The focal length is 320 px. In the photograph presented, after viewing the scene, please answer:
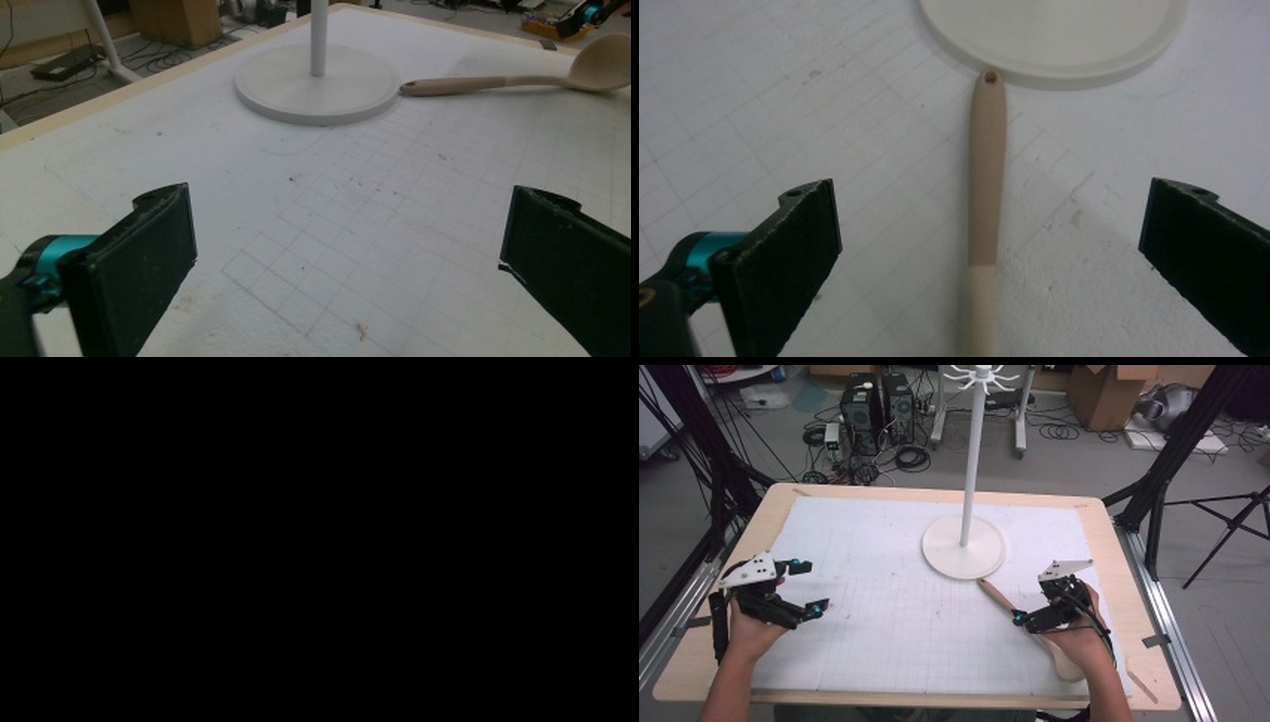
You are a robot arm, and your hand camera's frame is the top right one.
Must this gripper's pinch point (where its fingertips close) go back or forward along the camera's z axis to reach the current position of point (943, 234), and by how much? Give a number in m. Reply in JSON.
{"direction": "forward", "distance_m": 0.066}

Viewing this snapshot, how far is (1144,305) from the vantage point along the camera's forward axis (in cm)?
16.1

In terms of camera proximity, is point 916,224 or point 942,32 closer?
point 916,224

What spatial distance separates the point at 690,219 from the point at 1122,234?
24.2 cm

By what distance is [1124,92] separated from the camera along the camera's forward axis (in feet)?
0.71

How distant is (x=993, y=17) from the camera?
0.747 feet

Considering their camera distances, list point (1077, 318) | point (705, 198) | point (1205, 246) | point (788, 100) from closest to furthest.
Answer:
point (1205, 246) → point (1077, 318) → point (705, 198) → point (788, 100)

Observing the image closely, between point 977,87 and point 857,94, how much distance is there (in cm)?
8.1

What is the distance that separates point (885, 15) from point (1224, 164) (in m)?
0.25

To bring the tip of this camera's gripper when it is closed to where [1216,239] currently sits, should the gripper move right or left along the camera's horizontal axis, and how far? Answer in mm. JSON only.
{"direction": "right", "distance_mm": 49}

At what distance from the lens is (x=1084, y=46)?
221mm

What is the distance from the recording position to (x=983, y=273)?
15.7cm

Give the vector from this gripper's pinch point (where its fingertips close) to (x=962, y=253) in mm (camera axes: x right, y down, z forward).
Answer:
(-4, 34, 61)

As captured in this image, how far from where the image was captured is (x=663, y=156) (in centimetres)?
20.1

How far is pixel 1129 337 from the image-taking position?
155mm

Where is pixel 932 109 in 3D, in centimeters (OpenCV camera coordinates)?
(-1.4, -4.5, 21.3)

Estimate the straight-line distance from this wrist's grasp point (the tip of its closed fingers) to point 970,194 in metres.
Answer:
0.07

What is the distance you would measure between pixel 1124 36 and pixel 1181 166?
0.10 metres

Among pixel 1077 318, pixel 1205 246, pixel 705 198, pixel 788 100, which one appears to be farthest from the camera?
pixel 788 100

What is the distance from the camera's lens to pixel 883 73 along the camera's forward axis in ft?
0.74

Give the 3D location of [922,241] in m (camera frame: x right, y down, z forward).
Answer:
(-0.017, 0.035, 0.177)

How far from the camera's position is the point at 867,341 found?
0.15 m

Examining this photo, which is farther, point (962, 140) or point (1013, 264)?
point (962, 140)

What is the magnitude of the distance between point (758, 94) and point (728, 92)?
2.2cm

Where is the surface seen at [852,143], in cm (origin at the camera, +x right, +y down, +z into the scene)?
(-6.3, -2.2, 20.2)

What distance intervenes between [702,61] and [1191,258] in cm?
30.4
